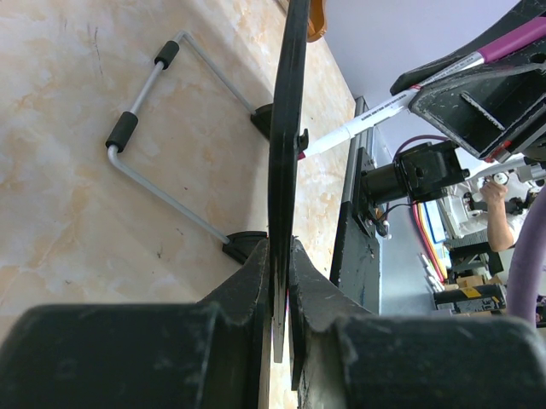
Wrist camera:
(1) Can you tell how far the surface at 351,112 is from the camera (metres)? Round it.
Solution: Approx. 0.69 metres
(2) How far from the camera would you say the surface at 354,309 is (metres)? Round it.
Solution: Approx. 0.08 metres
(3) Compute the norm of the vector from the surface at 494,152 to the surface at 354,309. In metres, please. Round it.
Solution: Approx. 0.21 metres
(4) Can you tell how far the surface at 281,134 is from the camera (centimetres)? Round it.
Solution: Approx. 7 centimetres
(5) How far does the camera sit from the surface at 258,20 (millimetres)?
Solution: Approx. 423 millimetres
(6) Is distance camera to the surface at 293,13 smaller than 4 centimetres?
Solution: Nope
